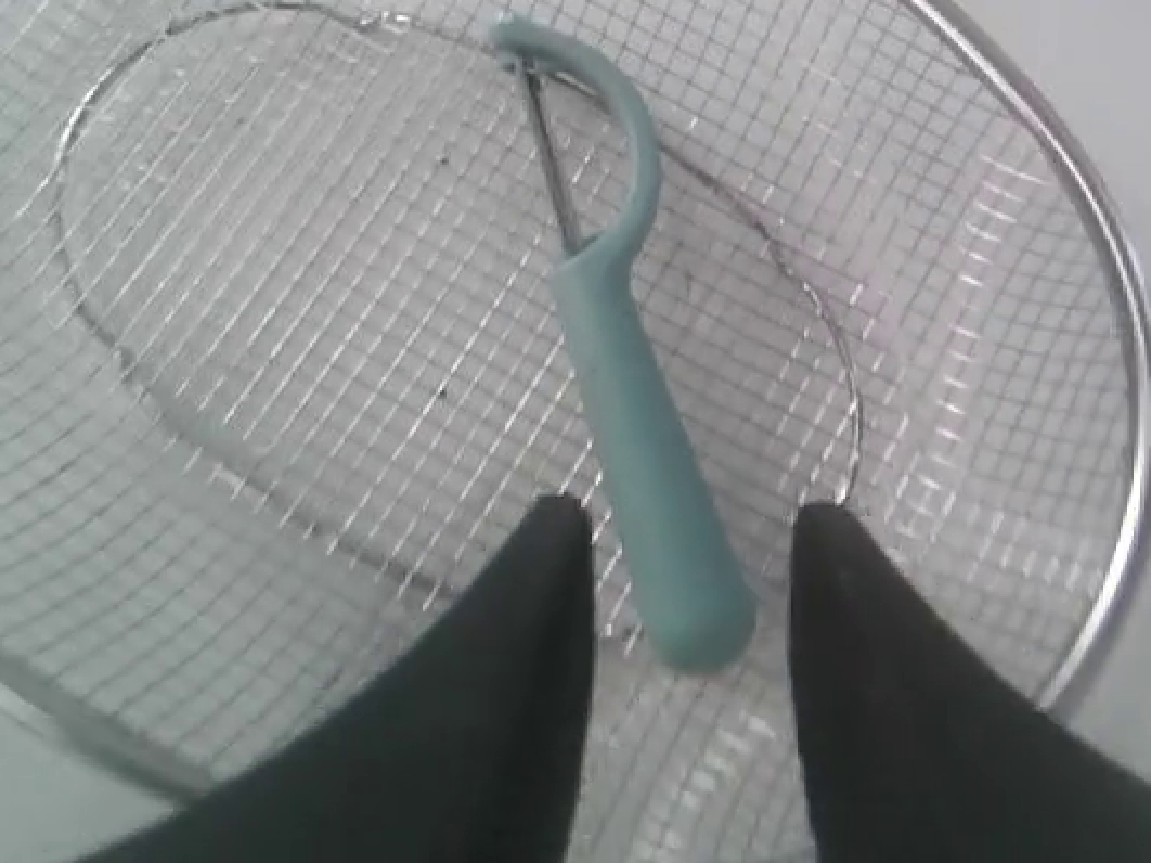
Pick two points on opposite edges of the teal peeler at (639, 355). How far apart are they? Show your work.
Real span ~ 16.2 cm
Endpoints: (561, 34), (716, 668)
Apparent span = sqrt((716 - 561)**2 + (668 - 34)**2) = 653 px
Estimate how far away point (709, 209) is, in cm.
27.7
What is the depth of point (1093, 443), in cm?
25.1
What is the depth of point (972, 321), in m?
0.250
